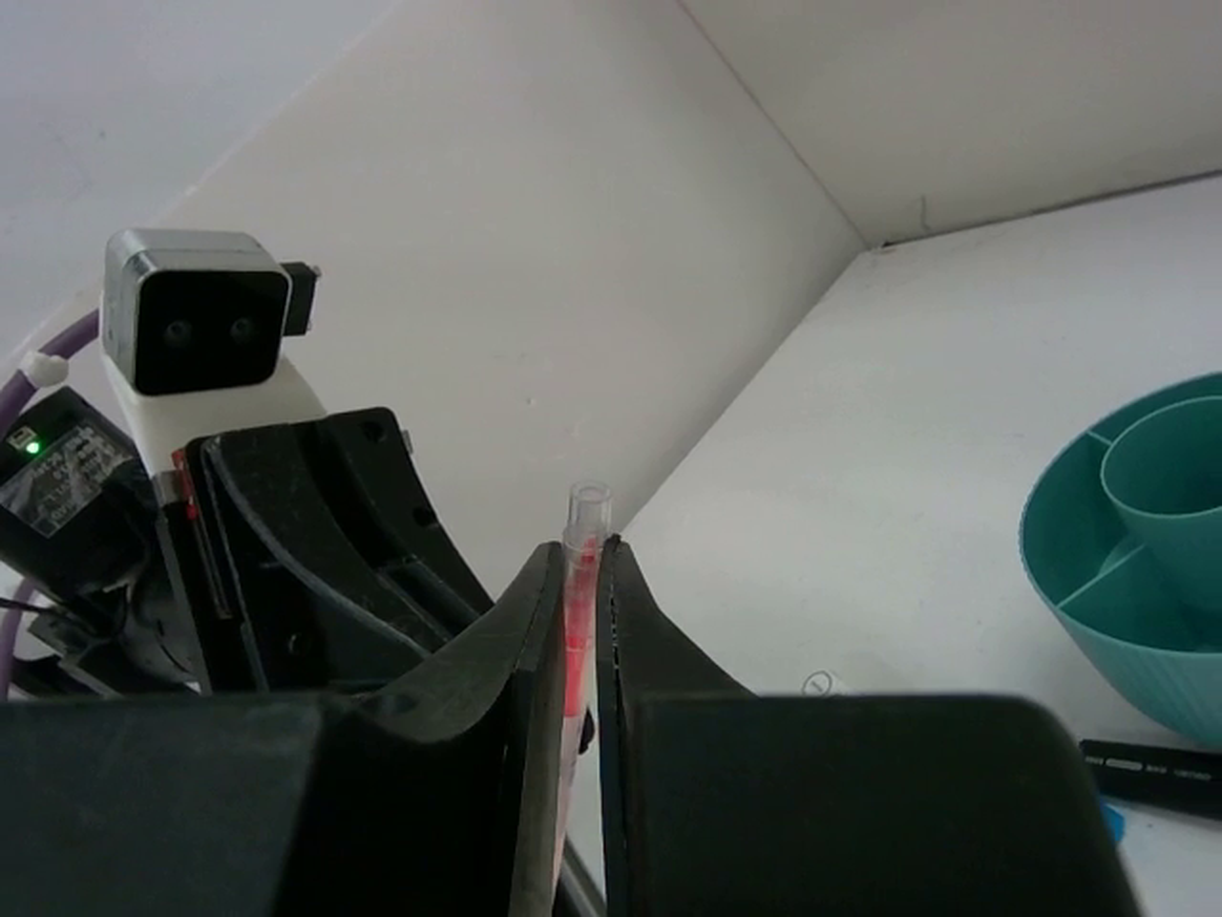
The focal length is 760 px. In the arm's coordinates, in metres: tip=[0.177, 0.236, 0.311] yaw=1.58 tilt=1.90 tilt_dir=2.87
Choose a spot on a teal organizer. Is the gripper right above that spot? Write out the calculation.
Teal organizer: pixel (1131, 497)
Going straight down, the gripper lands: below the image
Offset right in the image ≈ 0.125 m
Offset up in the image ≈ 0.145 m
Image right, in the arm's axes = (cos(yaw), sin(yaw)) = (cos(1.58), sin(1.58)) = (-0.009, 1.000)
Image up, in the arm's axes = (-sin(yaw), cos(yaw)) = (-1.000, -0.009)
Move = offset right × image right + offset up × image up = 0.125 × (-0.009, 1.000) + 0.145 × (-1.000, -0.009) = (-0.146, 0.124) m
Target = tip + move = (0.177, 0.236) + (-0.146, 0.124) = (0.031, 0.360) m
Length of the move = √((-0.146)² + 0.124²) = 0.192 m
Lined up (within 0.02 m)? 0.192 ≥ 0.02, so no
